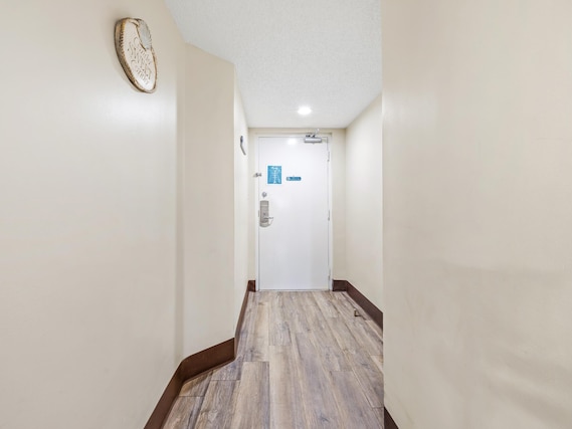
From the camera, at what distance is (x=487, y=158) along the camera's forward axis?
74cm

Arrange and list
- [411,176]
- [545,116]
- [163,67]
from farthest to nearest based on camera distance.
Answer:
[163,67]
[411,176]
[545,116]

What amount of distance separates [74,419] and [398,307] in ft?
4.14

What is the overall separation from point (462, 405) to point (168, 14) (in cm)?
222

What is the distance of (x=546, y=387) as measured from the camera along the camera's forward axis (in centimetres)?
59

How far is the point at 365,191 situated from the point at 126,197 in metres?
2.59

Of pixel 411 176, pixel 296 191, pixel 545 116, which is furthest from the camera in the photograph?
pixel 296 191

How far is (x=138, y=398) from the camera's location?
1.12 meters

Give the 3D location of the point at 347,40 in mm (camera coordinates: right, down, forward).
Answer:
(412, -1182, 1800)

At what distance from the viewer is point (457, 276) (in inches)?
33.5

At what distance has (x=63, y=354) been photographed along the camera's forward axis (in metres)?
0.70

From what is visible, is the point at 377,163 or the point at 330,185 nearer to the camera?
the point at 377,163

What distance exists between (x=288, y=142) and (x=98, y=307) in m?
3.27

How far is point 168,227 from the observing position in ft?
4.89

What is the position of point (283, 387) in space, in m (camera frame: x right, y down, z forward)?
(-0.02, 1.12, 1.70)

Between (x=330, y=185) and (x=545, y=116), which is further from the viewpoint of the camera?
(x=330, y=185)

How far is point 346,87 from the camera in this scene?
8.30 feet

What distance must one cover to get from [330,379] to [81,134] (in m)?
1.95

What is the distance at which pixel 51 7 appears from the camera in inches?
25.9

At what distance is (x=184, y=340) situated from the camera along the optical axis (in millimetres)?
1726

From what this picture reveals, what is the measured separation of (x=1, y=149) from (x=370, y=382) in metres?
2.12

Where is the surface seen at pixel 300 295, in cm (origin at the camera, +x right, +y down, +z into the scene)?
(18, 111, 357)

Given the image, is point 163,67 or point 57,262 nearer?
point 57,262
